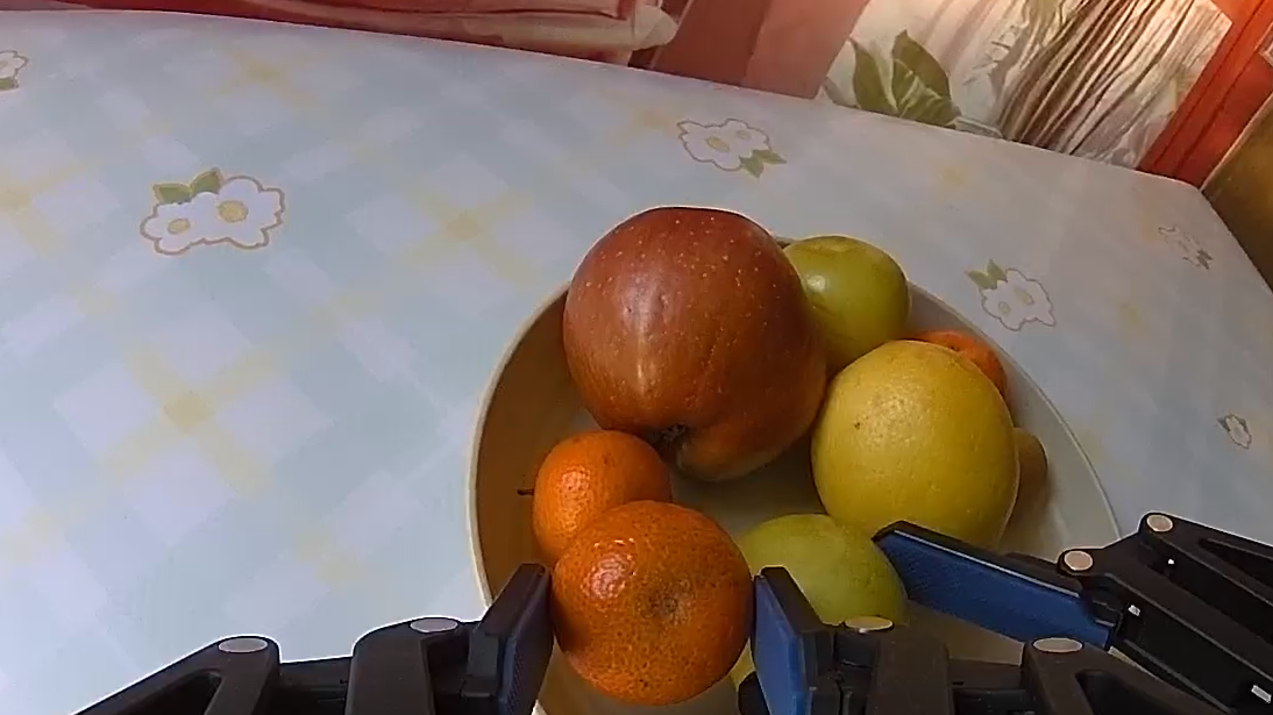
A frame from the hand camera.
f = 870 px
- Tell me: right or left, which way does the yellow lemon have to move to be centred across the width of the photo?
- left
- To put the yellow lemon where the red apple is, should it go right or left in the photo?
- left
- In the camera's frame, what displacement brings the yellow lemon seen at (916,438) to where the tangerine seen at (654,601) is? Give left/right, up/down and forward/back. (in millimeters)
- 63 millimetres left; 22 millimetres down; 64 millimetres back
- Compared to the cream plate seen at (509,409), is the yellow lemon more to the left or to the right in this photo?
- right
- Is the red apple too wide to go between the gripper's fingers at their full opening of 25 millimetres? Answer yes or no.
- yes
